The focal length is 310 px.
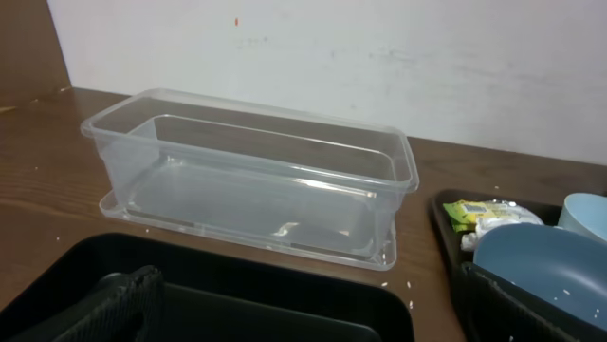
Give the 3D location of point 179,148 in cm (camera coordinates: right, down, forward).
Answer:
(-11.3, -2.1, 27.5)

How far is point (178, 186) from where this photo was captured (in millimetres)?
314

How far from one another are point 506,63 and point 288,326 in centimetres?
55.3

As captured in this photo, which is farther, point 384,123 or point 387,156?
point 384,123

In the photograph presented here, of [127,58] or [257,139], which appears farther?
[127,58]

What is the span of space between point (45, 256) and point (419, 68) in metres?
0.579

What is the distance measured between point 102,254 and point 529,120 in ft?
2.269

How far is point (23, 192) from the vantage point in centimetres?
35.9

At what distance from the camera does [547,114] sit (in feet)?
1.854

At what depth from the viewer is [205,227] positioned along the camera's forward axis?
332 mm

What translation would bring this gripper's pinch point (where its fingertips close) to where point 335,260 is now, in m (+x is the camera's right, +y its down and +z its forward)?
(0.031, 0.057, 0.219)

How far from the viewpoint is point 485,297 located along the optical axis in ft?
0.250

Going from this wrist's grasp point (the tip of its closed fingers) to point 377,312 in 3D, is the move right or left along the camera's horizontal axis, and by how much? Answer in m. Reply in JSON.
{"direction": "right", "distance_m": 0.058}

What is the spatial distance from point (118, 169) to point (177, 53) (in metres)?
0.341

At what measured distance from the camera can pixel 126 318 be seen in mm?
80

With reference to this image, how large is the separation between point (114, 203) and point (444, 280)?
363 millimetres

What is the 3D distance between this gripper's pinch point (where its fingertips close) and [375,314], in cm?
18.3

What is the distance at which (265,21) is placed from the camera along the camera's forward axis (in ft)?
1.739

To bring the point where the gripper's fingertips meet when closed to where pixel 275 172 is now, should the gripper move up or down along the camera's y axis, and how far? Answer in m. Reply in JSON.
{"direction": "up", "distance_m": 0.033}

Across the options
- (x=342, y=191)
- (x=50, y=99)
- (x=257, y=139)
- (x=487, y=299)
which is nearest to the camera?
(x=487, y=299)

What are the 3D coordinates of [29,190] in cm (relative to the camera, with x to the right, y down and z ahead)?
(-32.8, 2.2, 36.2)

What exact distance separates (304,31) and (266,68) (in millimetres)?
96

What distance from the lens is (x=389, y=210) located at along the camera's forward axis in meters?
0.285

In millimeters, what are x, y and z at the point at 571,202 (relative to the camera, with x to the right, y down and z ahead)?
(322, 37, 369)

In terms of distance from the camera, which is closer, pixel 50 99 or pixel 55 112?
pixel 55 112

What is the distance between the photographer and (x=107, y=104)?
58.7 centimetres

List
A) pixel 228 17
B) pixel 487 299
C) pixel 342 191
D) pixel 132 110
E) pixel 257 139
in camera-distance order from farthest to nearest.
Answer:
1. pixel 228 17
2. pixel 257 139
3. pixel 132 110
4. pixel 342 191
5. pixel 487 299
